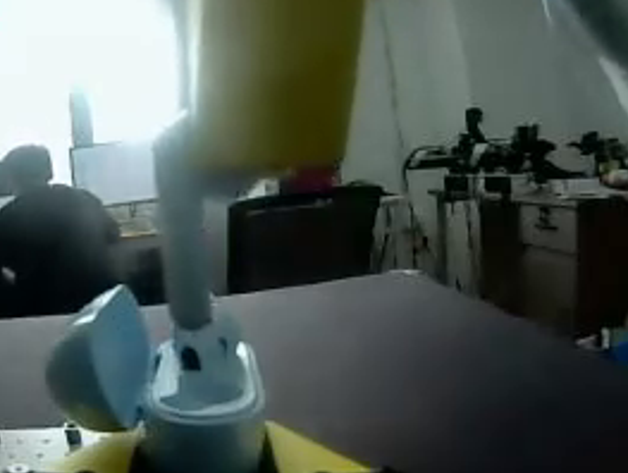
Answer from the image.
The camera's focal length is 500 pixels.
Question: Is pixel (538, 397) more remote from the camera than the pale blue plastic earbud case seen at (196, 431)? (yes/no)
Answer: yes

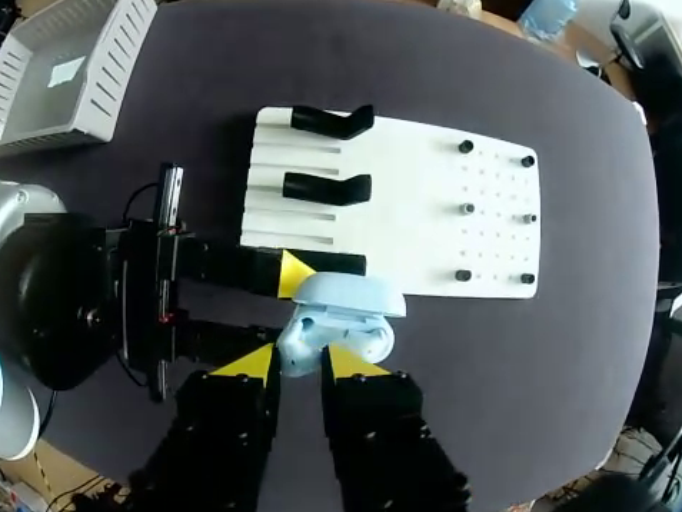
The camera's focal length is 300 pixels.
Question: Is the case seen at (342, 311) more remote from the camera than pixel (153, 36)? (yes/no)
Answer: no

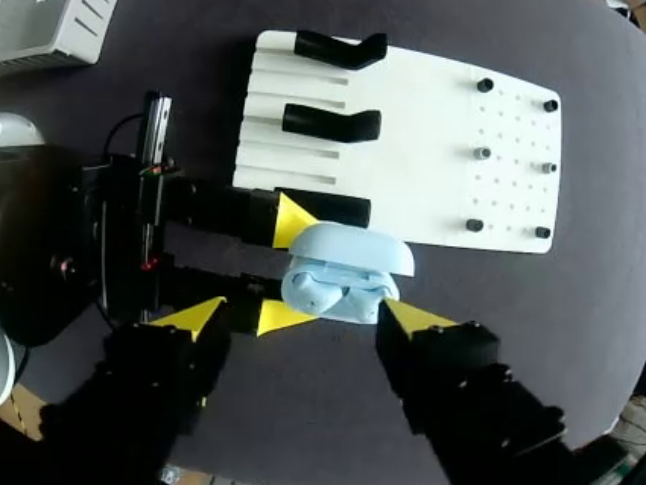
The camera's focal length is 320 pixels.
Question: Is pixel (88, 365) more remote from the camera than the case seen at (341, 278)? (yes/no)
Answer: yes

